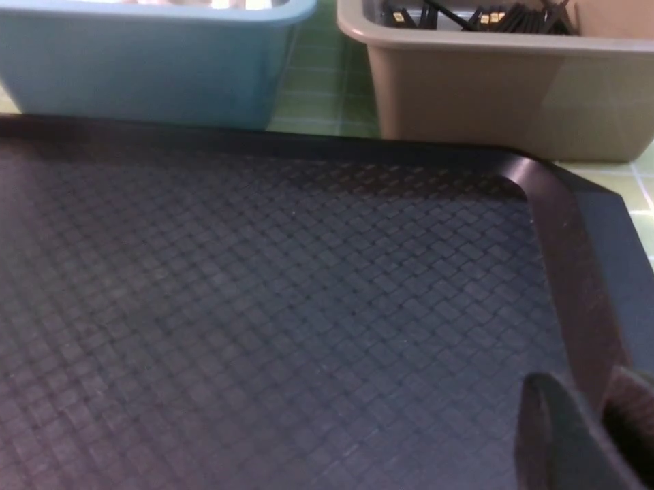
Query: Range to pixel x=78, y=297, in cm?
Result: Estimated at 30.8 cm.
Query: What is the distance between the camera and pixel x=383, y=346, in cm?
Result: It's 28.5 cm away.
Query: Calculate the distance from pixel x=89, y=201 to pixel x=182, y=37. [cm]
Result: About 10.7 cm apart.
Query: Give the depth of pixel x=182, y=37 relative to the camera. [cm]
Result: Close to 35.4 cm.
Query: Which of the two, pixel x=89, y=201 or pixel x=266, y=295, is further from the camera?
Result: That would be pixel x=89, y=201.
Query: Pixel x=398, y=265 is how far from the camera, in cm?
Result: That's 32.5 cm.
